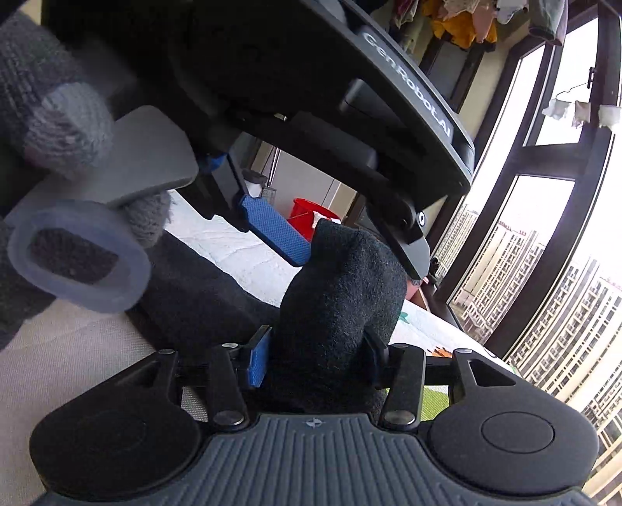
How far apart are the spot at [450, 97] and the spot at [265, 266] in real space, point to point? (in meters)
2.24
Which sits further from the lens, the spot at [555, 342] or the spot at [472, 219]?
spot at [472, 219]
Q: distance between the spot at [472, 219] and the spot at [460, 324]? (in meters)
0.75
